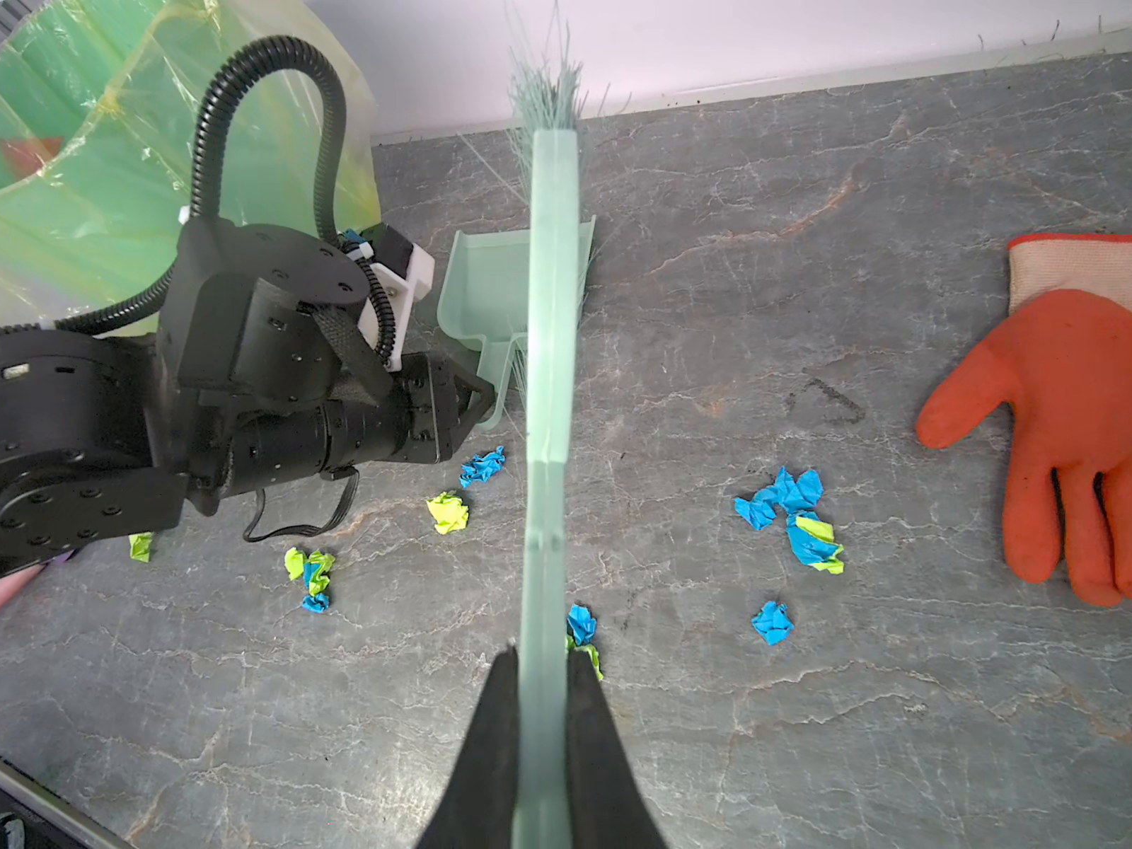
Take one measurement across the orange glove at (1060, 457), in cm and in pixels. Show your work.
Actual size: about 22.0 cm
Edge pixels: (1022, 237), (1085, 602)
Size in the image = sqrt((1085 - 1022)^2 + (602 - 237)^2) = 370 px
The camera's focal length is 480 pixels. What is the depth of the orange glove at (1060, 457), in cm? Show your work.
Depth = focal length * actual size / size in the image = 480 * 22.0 / 370 = 28.5 cm
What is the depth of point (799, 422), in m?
0.344
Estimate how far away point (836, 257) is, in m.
0.377
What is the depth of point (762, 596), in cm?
31.3
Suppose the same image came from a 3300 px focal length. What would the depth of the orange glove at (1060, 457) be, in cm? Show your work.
Depth = focal length * actual size / size in the image = 3300 * 22.0 / 370 = 196.2 cm
